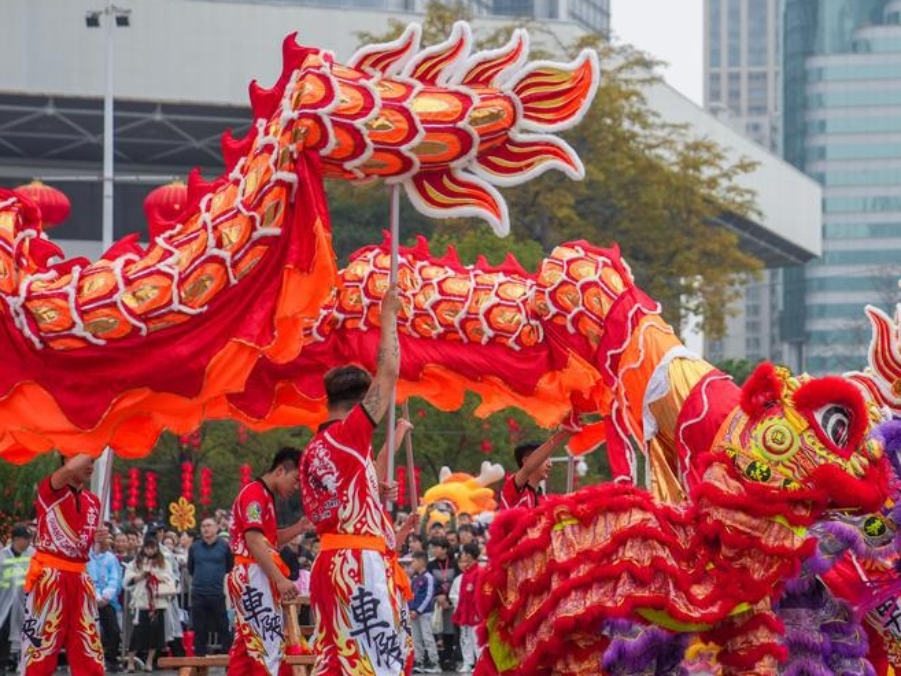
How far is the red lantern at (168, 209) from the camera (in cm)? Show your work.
Endpoints: (184, 182), (150, 239)
True size ≈ 34.4 cm
Size in pixels = √((184 - 150)² + (239 - 182)²) = 66 px
Focal length ≈ 2090 px
Distance from the camera = focal length × true size / size in pixels = 2090 × 34.4 / 66 = 1089.3 cm
